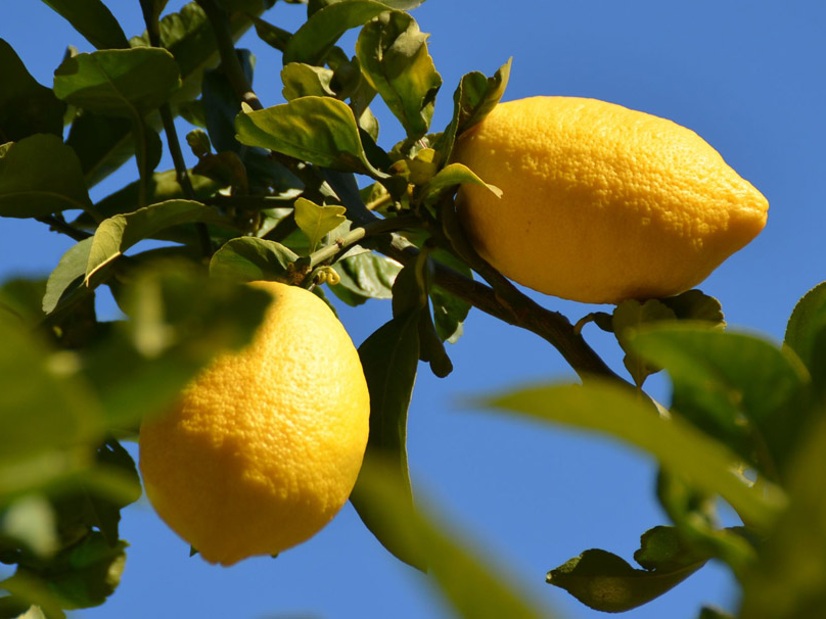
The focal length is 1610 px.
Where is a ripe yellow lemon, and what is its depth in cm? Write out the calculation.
Position in the image: (601, 200)
Edges: (454, 155), (759, 229)
Size in pixels = √((759 - 454)² + (229 - 155)²) = 314 px
True size ≈ 9.2 cm
Distance from the camera = focal length × true size / size in pixels = 1610 × 9.2 / 314 = 47.2 cm
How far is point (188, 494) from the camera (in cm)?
41.9
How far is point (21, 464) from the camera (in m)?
0.240
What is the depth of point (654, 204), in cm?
46.2
